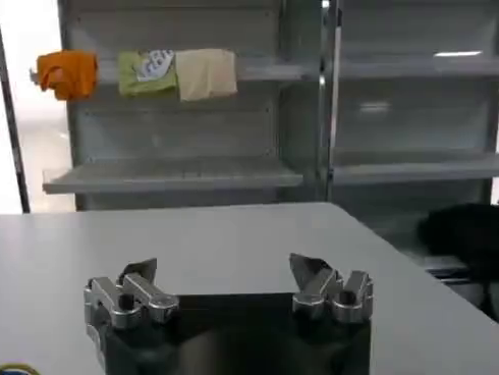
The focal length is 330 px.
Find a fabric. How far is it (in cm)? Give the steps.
Position in the image: (147, 68)
Edge pixels: (119, 74), (174, 71)
Apparent size = sqrt((174 - 119)^2 + (74 - 71)^2) = 55 px
Actual size ≈ 17.5 cm
Distance from the camera = focal length * actual size / apparent size = 330 * 17.5 / 55 = 105.0 cm
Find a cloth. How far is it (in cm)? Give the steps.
Position in the image: (67, 68)
Edge pixels: (39, 74), (96, 74)
Apparent size = 96 - 39 = 57 px
Actual size ≈ 18.0 cm
Distance from the camera = focal length * actual size / apparent size = 330 * 18.0 / 57 = 104.2 cm
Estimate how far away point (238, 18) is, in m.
1.416
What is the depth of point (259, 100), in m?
1.463
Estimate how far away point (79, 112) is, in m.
1.430
